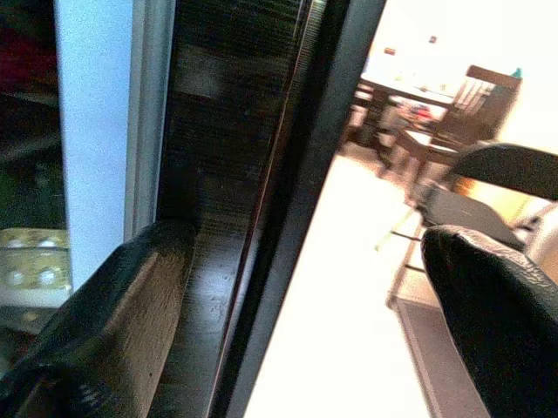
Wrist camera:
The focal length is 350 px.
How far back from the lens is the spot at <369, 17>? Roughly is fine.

Roughly 9 cm.

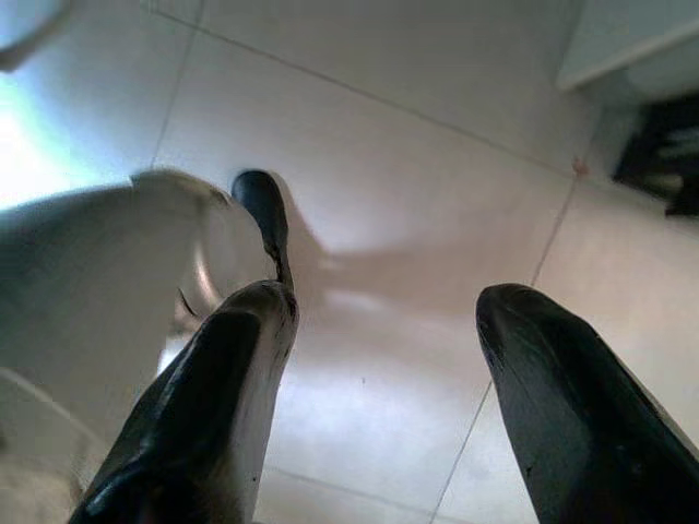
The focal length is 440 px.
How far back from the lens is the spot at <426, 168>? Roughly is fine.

Roughly 62 cm.

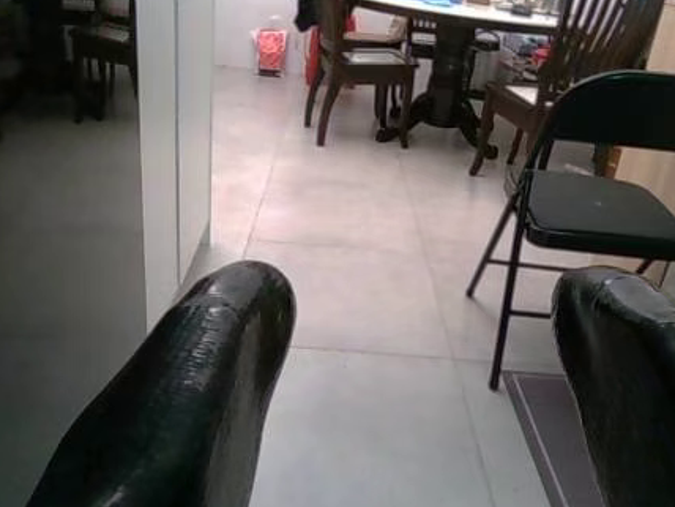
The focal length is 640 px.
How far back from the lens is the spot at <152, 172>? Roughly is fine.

Roughly 108 cm.

